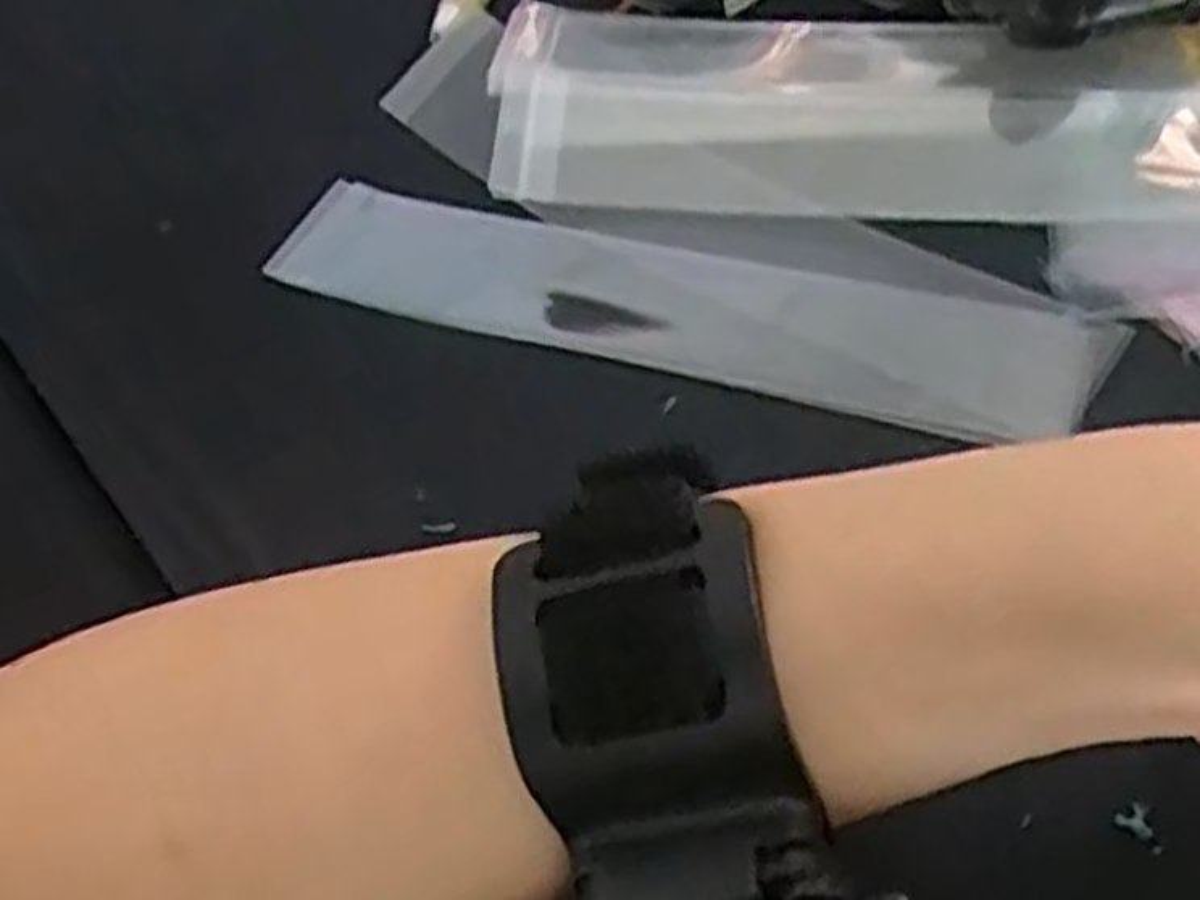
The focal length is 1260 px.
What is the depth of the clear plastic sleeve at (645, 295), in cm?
29.9
